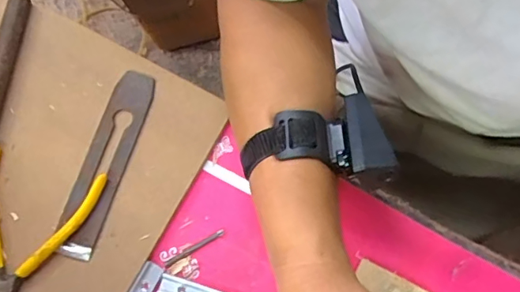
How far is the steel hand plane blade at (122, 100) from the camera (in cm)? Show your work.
Opposite edges: (142, 73), (68, 256)
True span ~ 18.2 cm
Span in pixels = sqrt((142 - 68)**2 + (256 - 73)**2) = 197 px
Focal length ~ 500 px
Depth = focal length * true span / span in pixels = 500 * 18.2 / 197 = 46.2 cm
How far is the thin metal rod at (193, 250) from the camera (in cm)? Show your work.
Opposite edges: (163, 266), (223, 229)
True span ~ 6.2 cm
Span in pixels = sqrt((223 - 163)**2 + (266 - 229)**2) = 70 px
Depth = focal length * true span / span in pixels = 500 * 6.2 / 70 = 44.3 cm
